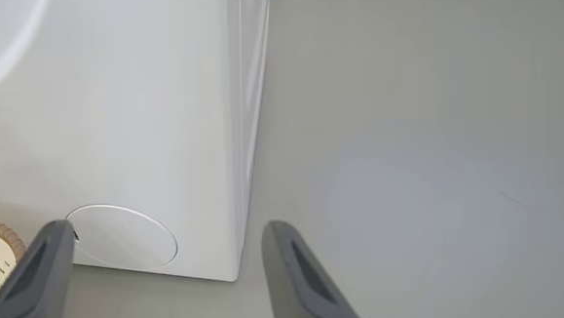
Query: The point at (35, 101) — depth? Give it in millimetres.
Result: ~290 millimetres
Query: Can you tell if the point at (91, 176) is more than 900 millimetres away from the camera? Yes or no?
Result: No
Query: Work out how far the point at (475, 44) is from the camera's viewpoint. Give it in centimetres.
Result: ~74.3 centimetres
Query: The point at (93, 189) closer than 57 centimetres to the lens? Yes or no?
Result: Yes
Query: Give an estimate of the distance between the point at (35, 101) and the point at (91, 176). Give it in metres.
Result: ~0.078 metres
